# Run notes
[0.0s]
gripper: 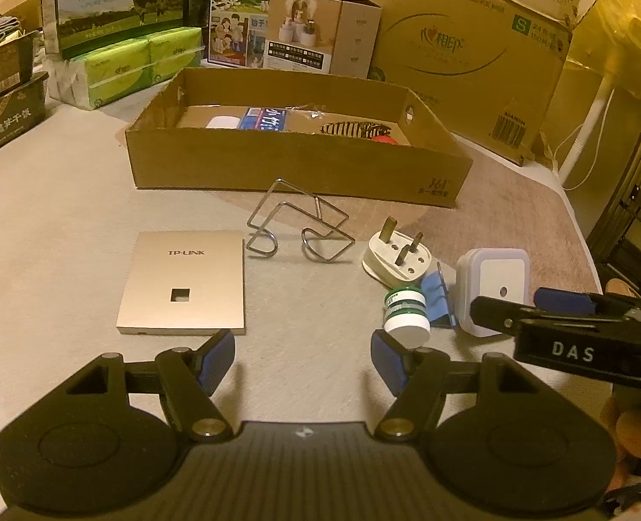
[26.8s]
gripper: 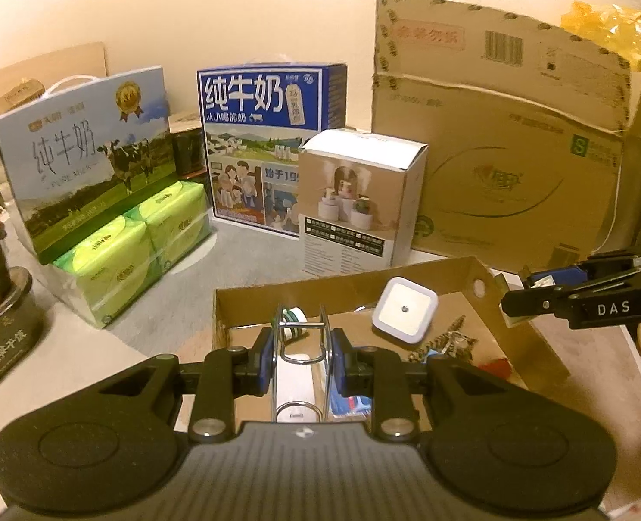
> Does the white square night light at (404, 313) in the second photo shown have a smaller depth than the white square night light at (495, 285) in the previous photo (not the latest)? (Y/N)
N.
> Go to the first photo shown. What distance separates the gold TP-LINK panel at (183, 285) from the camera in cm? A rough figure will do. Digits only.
20
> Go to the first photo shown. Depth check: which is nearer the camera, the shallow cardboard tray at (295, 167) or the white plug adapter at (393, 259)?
white plug adapter
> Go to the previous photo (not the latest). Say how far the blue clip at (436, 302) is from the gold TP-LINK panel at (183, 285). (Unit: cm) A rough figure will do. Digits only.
18
